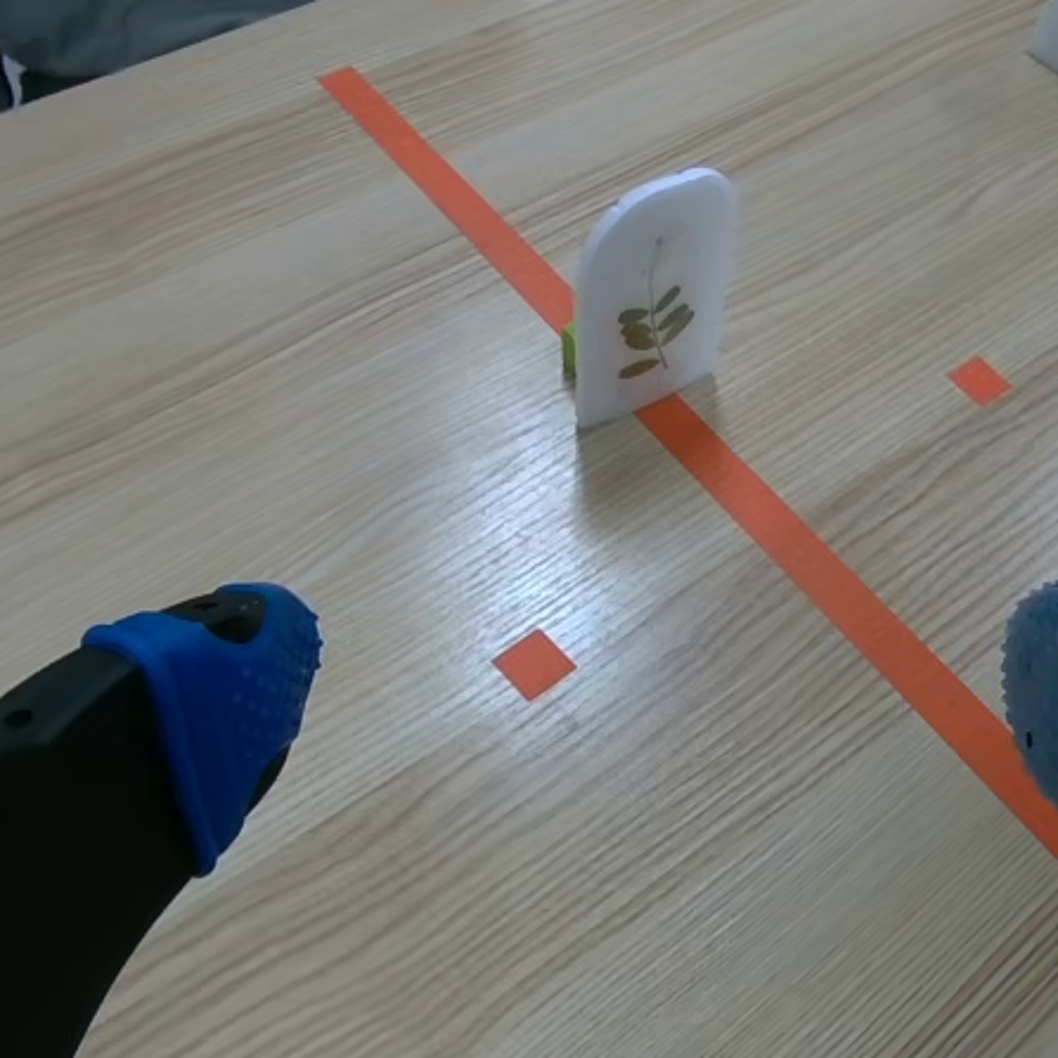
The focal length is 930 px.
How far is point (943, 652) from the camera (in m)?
0.314
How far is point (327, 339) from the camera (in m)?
0.375
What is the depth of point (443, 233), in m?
0.403
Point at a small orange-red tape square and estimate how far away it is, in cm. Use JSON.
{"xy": [536, 663], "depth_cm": 31.2}
